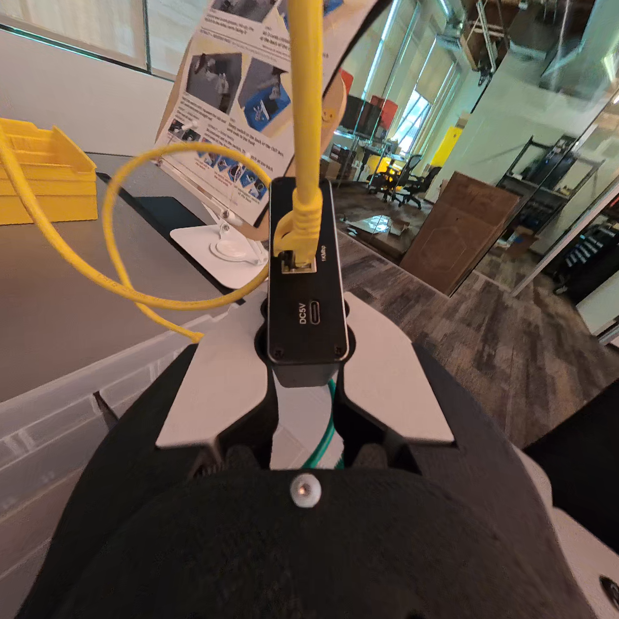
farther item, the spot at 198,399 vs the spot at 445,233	the spot at 445,233
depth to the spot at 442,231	235.9 cm
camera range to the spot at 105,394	21.4 cm
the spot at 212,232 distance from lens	60.1 cm
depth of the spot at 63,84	204.4 cm
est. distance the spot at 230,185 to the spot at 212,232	23.6 cm
